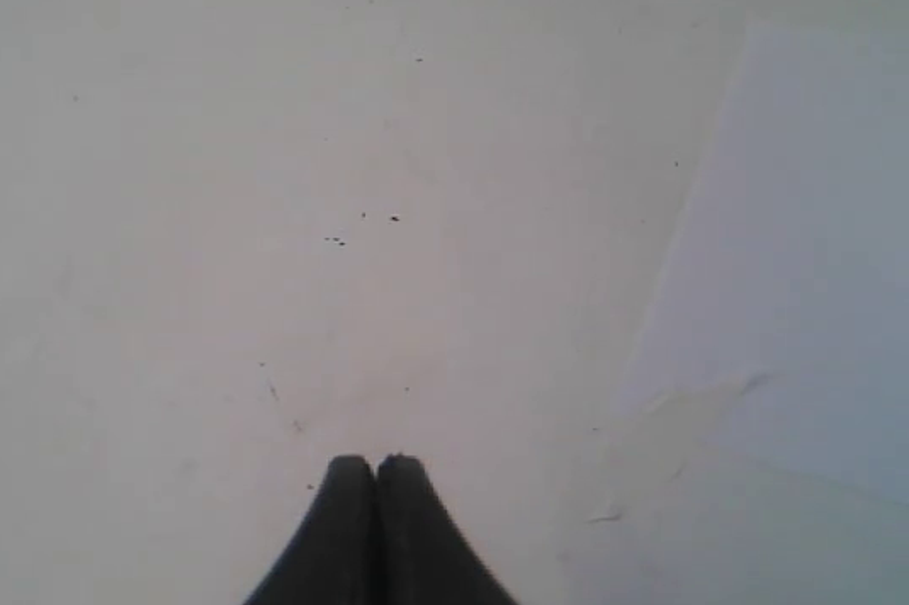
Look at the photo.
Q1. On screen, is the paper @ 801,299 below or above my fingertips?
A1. above

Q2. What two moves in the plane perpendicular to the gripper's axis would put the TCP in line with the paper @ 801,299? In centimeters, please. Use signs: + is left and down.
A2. [-13.8, 2.4]

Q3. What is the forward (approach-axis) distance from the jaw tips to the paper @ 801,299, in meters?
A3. 0.151

